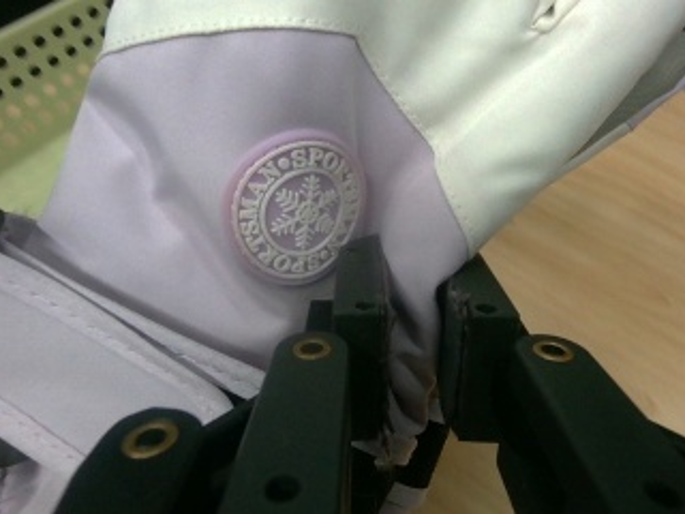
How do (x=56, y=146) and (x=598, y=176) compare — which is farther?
(x=56, y=146)

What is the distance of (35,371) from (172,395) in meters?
0.03

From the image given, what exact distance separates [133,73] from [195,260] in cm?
3.6

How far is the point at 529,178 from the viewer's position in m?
0.09

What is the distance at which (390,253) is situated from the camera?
0.10m

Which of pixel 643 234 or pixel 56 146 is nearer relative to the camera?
pixel 643 234

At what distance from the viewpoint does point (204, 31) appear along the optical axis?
0.270 ft

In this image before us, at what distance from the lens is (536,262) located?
27.9 centimetres

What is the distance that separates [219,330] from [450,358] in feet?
0.16

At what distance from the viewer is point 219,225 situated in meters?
0.09

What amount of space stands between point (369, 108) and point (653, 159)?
31.1cm

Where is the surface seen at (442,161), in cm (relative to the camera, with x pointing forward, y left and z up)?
(9.0, -1.9, 1.9)

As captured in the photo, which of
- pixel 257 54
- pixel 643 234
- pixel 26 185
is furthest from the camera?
pixel 26 185

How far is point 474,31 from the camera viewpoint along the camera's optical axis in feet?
0.27

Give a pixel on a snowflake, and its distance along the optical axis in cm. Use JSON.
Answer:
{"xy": [298, 210], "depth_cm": 9.3}

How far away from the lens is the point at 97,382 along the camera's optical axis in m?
0.09

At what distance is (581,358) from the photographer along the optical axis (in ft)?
0.23

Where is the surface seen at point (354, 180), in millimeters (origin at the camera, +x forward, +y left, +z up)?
(93, -2, 15)
